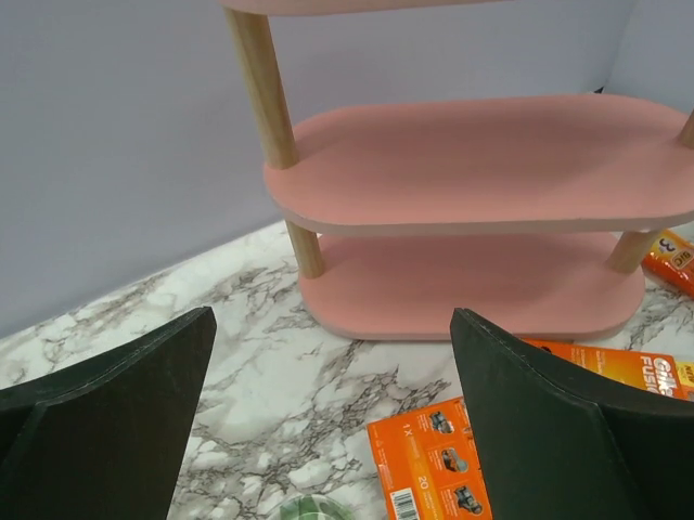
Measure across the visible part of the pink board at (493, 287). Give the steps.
Real span ≈ 38.5 cm
Opposite edges: (302, 290), (644, 285)
Apparent span = √((644 - 302)² + (290 - 285)²) = 342 px
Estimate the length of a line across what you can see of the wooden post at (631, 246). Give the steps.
Real span ≈ 3.1 cm
Opposite edges: (619, 239), (645, 255)
Apparent span = √((645 - 619)² + (255 - 239)²) = 31 px
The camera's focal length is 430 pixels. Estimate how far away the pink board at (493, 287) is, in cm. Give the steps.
Depth = focal length × real span / apparent span = 430 × 38.5 / 342 = 48.4 cm
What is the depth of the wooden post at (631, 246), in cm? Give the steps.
Depth = focal length × real span / apparent span = 430 × 3.1 / 31 = 43.0 cm
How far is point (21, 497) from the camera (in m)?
0.065
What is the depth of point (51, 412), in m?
0.069
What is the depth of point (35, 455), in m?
0.066
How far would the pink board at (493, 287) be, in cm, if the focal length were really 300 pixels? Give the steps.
Depth = focal length × real span / apparent span = 300 × 38.5 / 342 = 33.8 cm
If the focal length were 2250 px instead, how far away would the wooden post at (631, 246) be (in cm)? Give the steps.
Depth = focal length × real span / apparent span = 2250 × 3.1 / 31 = 225.0 cm
